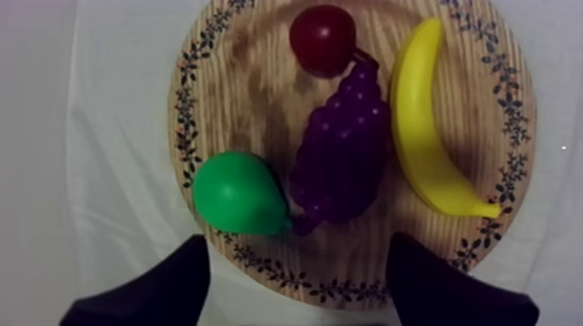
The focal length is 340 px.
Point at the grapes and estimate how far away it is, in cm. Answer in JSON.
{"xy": [342, 156], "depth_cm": 22.8}
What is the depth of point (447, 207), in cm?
22.7
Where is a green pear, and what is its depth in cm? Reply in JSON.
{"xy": [236, 192], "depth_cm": 25.3}
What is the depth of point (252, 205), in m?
0.26
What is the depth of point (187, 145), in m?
0.32
